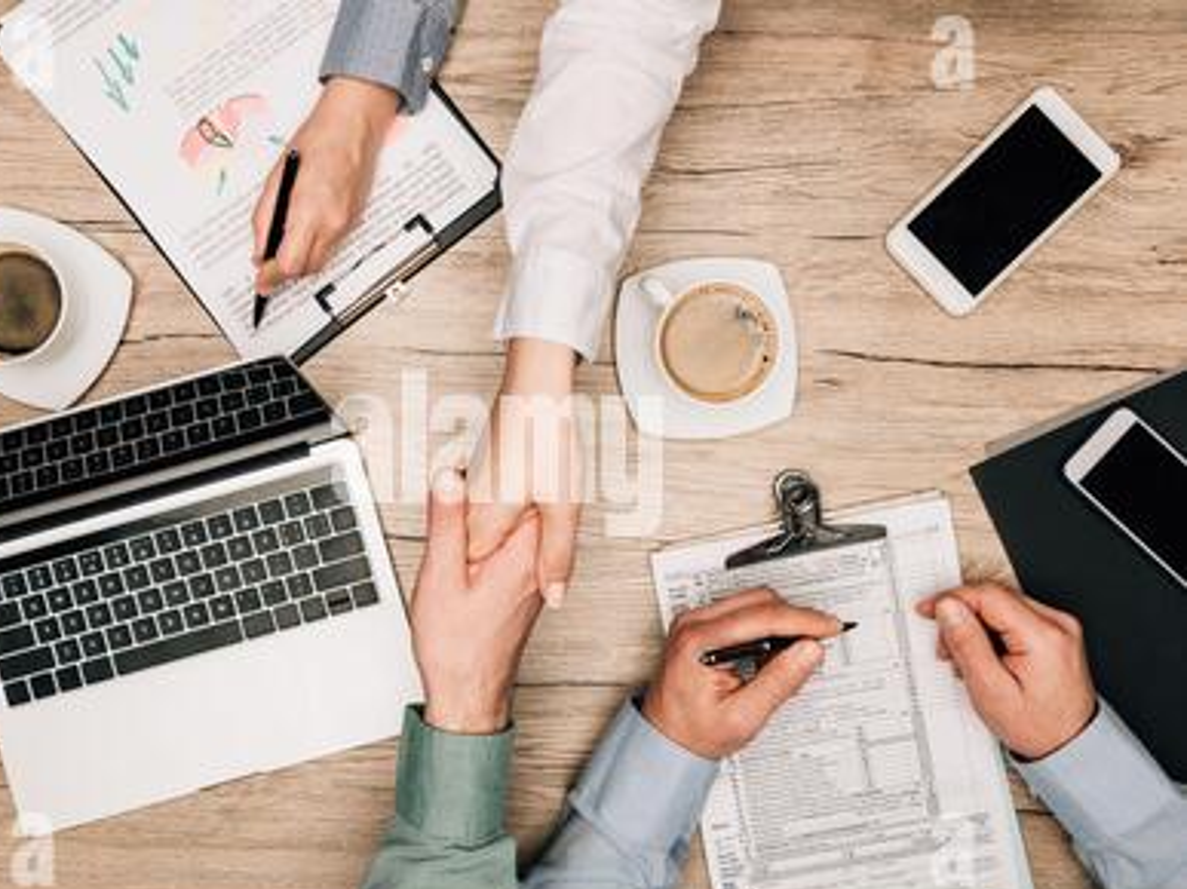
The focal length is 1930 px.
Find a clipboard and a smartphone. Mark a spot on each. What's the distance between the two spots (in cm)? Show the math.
Clipboard: at (381, 262), depth ≈ 130.9 cm
Smartphone: at (1001, 200), depth ≈ 127.7 cm
Gap across the image ≈ 41.3 cm
Depth gap = 130.9 - 127.7 = 3.2 cm
Straight-line distance = √(gap across the image² + depth gap²) = √(41.3² + 3.2²) = 41.4 cm
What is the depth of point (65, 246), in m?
1.319
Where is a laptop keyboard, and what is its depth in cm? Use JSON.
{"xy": [173, 587], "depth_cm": 129.9}
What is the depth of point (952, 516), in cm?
128.5
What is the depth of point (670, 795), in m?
1.273
